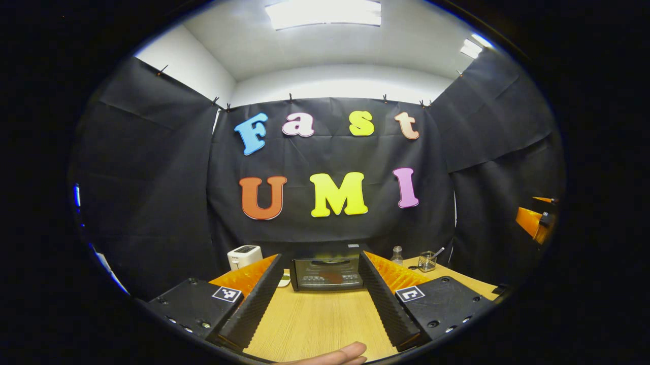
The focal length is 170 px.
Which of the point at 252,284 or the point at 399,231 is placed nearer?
the point at 252,284

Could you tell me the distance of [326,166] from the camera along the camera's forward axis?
3.191 feet

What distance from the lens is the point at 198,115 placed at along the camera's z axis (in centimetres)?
74.8

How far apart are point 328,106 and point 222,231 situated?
121.8 centimetres

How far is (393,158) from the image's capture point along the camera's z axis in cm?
94.1

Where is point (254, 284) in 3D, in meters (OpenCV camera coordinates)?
(-0.049, 0.080, 0.088)

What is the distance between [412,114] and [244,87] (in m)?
1.910

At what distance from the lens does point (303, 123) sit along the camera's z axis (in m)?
1.025

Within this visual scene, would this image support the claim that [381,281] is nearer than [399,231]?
Yes

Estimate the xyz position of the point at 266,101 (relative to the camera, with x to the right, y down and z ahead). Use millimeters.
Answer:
(-468, -800, 1122)

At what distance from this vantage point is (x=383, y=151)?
0.952 m

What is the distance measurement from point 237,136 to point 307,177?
0.627 m

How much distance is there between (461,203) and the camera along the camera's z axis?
75.9 cm

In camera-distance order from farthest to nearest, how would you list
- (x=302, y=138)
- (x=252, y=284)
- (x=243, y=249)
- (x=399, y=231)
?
1. (x=302, y=138)
2. (x=399, y=231)
3. (x=243, y=249)
4. (x=252, y=284)

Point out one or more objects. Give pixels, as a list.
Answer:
- worktop [314, 324]

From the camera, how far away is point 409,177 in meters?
0.907

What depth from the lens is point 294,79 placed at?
60.39 inches

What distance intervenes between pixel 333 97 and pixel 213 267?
161.2cm
